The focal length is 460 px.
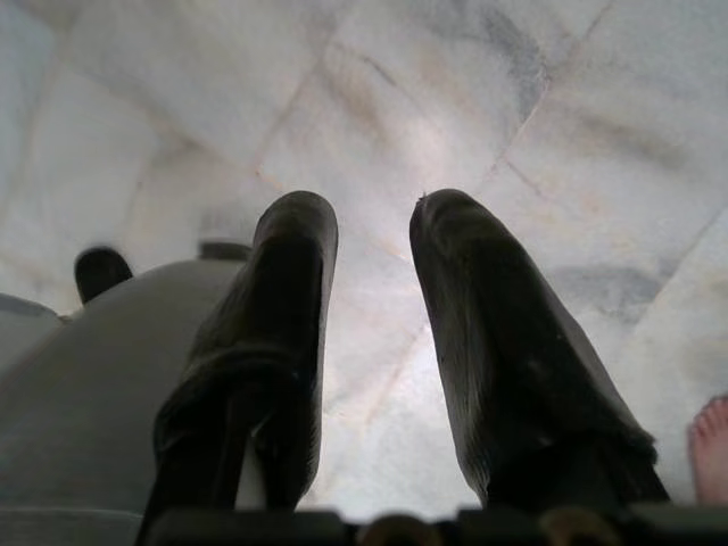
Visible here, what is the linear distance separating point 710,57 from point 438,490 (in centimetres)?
73.4

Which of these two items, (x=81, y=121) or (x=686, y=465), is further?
(x=686, y=465)

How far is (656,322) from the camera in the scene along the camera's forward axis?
0.69m

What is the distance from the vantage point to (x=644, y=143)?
651mm

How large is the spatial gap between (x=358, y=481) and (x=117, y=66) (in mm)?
642

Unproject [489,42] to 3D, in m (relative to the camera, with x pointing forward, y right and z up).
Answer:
(0.606, 0.170, 0.298)

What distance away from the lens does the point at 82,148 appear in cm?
57.3

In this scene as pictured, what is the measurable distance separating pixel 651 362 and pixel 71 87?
0.89m

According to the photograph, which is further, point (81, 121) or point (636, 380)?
point (636, 380)

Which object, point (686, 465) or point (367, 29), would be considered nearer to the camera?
point (367, 29)

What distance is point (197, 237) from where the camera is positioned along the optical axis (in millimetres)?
599

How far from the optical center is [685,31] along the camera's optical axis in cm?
63.7

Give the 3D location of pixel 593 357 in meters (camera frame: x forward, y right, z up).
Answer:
(0.071, 0.036, -0.014)

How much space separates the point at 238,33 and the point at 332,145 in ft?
0.59

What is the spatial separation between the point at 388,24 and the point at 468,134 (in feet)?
0.58

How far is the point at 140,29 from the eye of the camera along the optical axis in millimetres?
563

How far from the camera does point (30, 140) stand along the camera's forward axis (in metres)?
0.57

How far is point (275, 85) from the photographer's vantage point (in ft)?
1.92

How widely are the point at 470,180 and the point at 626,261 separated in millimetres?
268

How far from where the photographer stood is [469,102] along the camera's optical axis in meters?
0.61

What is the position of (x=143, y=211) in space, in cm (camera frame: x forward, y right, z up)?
(58.9, -28.1, 7.2)
